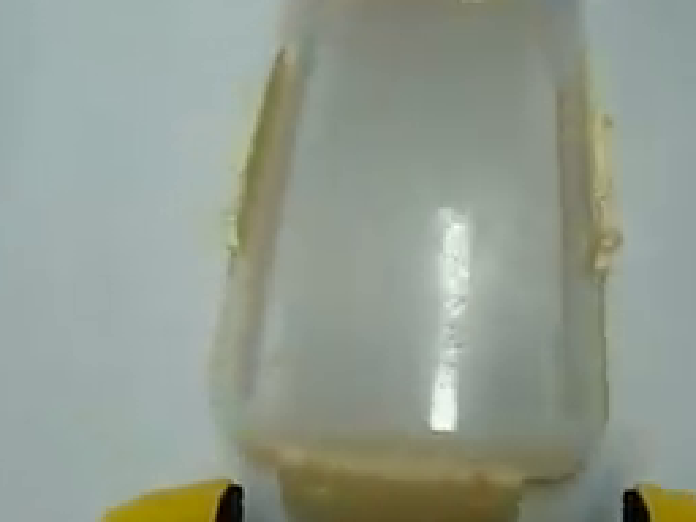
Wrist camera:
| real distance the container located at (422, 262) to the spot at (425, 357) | 0.03 meters |
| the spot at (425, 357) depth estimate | 0.16 meters |
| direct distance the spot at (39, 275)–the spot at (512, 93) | 0.19 meters |
